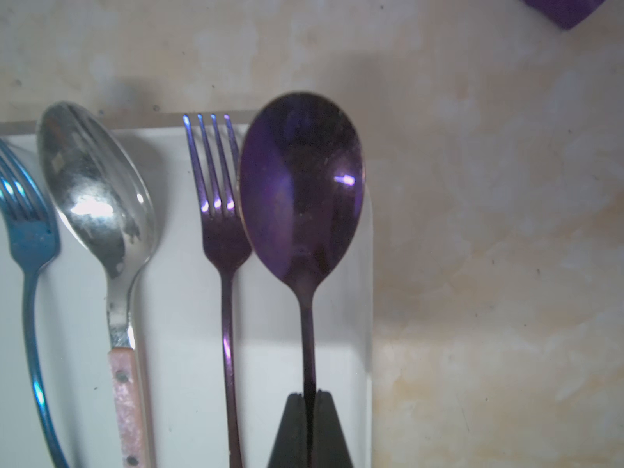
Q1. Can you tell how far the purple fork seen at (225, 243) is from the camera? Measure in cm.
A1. 11.5

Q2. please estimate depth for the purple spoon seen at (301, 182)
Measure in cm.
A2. 8.1

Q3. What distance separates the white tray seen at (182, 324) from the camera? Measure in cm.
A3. 12.4

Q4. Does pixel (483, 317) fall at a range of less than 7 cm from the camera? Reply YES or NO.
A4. NO

